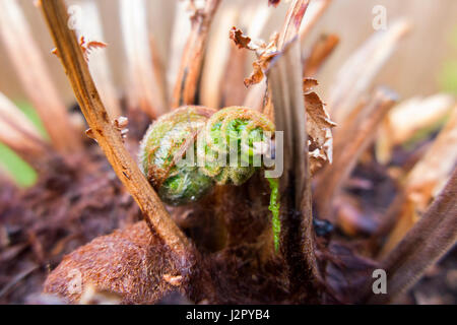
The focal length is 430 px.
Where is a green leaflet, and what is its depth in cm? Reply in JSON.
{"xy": [275, 210], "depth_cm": 13.4}
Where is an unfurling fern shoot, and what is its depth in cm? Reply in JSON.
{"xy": [206, 153], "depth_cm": 13.1}
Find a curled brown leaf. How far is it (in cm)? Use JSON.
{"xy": [317, 126], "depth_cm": 13.3}
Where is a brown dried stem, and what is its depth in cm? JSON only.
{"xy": [295, 172], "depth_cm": 12.3}
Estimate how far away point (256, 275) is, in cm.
15.5
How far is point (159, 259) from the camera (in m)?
0.144
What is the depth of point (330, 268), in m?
0.166
